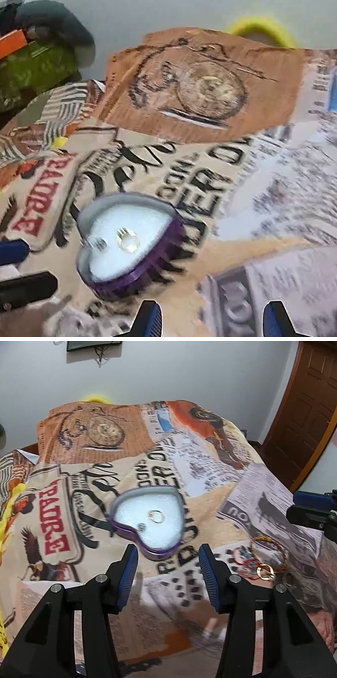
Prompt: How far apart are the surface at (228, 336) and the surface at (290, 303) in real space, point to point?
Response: Close to 4.9 cm.

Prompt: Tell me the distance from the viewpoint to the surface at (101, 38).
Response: Its depth is about 161.1 cm.

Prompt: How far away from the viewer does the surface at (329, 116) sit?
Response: The camera is 40.5 cm from the surface at (329, 116).

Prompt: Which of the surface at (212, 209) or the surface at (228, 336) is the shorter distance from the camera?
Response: The surface at (228, 336), it seems.

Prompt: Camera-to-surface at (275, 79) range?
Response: About 60.5 cm.

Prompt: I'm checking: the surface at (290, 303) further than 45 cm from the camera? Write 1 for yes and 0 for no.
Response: 0

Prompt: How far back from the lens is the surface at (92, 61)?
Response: Around 174.5 cm.

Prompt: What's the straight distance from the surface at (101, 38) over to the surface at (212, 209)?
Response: The distance is about 158.6 cm.

